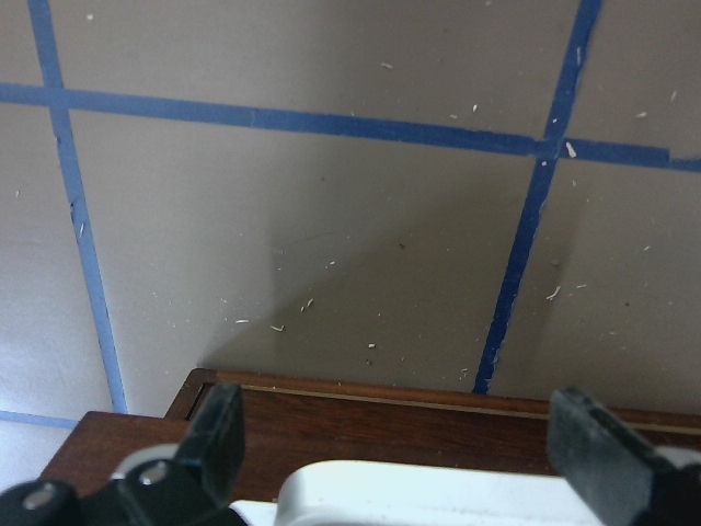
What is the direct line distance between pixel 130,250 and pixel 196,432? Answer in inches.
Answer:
7.9 inches
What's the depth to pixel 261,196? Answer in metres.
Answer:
0.264 metres
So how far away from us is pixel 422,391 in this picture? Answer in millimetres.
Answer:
316 millimetres
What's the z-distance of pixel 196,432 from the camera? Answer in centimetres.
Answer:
11.5 centimetres
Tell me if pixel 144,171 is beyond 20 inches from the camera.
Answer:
no
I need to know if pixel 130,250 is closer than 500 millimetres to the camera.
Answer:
yes
